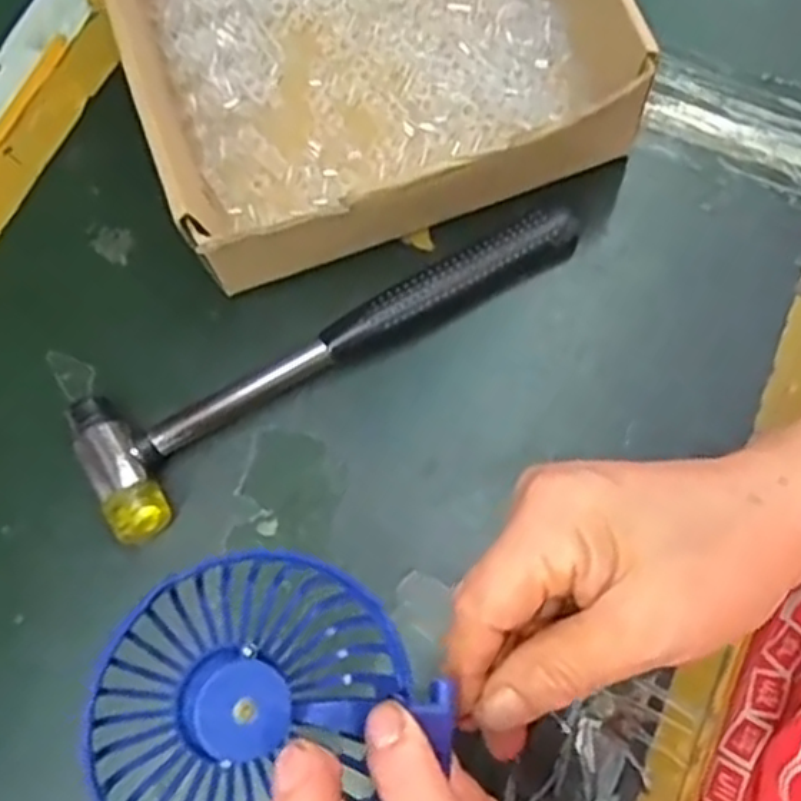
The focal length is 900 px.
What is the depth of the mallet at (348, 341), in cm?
39.2
